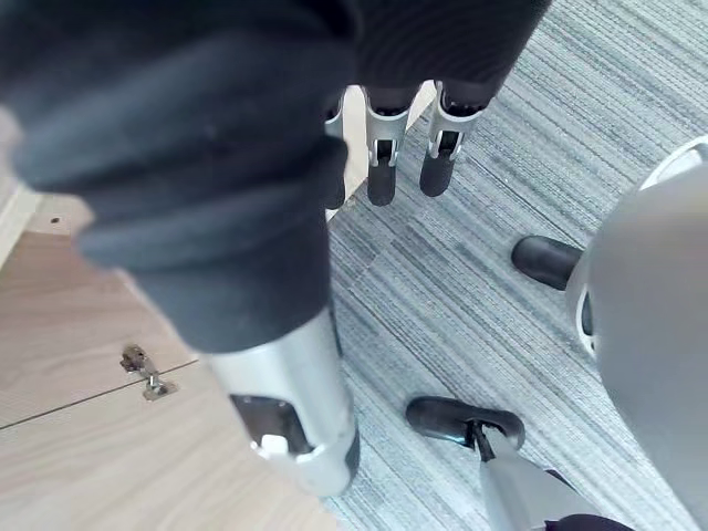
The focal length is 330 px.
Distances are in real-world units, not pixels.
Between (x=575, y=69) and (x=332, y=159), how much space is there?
0.695 meters

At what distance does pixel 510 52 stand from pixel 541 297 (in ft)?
1.851

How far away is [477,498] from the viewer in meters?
0.579

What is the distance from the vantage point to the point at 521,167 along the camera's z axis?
562 mm

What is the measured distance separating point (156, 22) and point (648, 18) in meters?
0.795

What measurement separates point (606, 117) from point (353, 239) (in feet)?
1.491

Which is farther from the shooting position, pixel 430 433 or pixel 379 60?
pixel 430 433

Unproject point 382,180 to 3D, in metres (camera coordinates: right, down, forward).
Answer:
(0.020, -0.051, 0.175)

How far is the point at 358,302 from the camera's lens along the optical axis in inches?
24.84

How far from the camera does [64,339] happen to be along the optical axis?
1.596 feet

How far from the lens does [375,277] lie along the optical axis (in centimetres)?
62.4

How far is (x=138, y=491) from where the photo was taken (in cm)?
42.7

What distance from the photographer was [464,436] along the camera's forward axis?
551 mm

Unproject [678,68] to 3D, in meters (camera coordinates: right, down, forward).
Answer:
(0.522, -0.326, 0.503)

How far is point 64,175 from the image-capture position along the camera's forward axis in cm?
3.6

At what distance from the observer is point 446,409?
0.574 meters

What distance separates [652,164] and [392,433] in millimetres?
615

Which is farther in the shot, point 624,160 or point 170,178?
point 624,160

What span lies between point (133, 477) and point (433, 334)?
1.607ft

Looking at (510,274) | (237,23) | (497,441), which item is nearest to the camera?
(237,23)

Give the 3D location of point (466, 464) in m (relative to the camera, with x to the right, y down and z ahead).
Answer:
(0.214, 0.326, 0.583)

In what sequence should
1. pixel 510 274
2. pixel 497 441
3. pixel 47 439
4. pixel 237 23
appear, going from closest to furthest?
pixel 237 23 < pixel 47 439 < pixel 497 441 < pixel 510 274

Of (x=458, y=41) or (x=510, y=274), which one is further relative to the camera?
(x=510, y=274)
